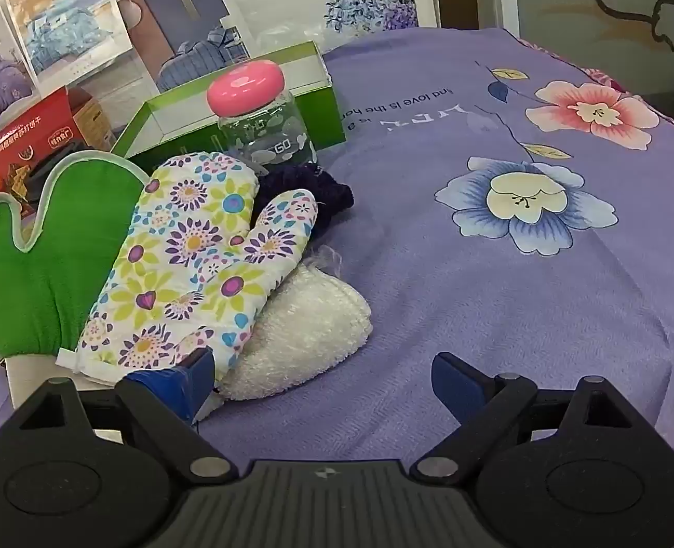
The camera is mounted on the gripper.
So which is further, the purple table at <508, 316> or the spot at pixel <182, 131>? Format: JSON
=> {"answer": "spot at pixel <182, 131>"}
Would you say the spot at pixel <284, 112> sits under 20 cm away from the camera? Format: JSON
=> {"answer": false}
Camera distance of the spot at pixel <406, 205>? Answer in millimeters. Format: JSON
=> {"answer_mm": 292}
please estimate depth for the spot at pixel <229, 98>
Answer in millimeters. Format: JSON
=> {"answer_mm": 263}
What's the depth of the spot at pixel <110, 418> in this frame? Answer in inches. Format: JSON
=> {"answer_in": 3}
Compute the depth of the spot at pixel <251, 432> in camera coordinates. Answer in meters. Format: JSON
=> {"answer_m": 0.19}
